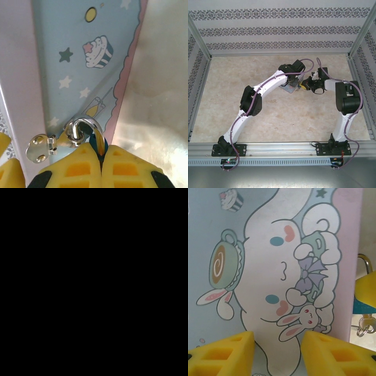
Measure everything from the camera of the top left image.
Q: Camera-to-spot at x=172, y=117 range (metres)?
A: 0.084 metres
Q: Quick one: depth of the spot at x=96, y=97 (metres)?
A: 0.090 metres
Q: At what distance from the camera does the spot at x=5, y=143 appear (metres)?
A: 0.139 metres
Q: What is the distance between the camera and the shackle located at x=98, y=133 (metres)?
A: 0.082 metres
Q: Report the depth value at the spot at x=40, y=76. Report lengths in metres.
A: 0.065 metres
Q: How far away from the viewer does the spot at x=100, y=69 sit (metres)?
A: 0.081 metres
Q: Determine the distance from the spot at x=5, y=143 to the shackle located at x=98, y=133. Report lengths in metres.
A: 0.100 metres
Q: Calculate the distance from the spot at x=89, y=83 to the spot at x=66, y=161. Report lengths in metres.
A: 0.040 metres
